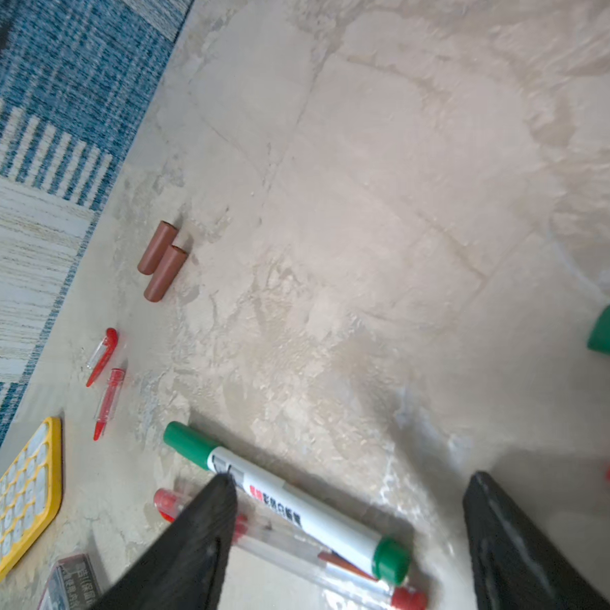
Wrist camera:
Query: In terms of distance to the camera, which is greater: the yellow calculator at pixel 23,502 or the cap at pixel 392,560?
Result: The yellow calculator.
